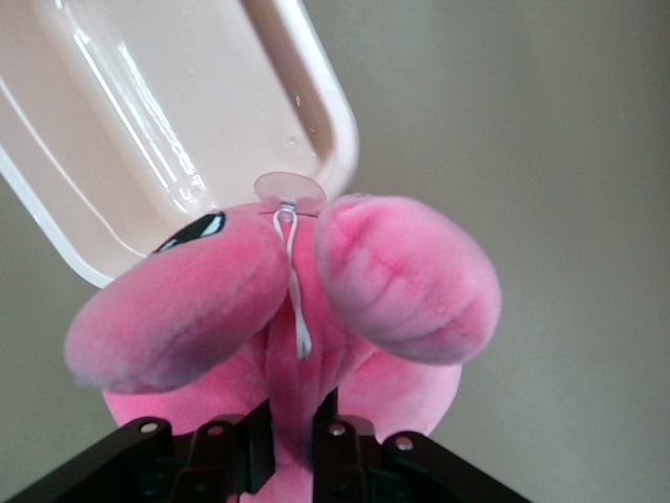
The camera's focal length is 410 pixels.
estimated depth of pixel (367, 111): 16 inches
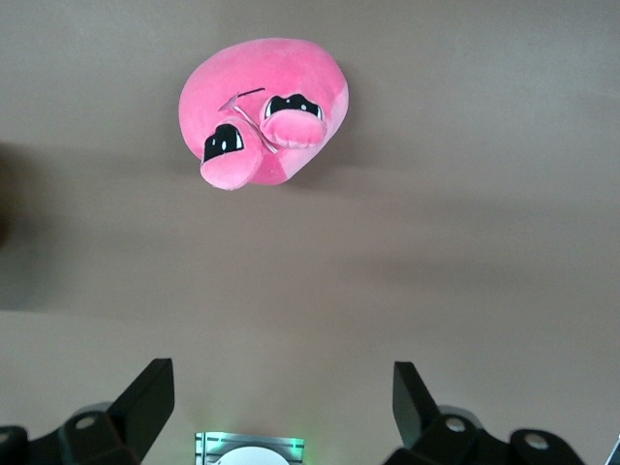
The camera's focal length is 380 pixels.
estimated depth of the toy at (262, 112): 12 inches
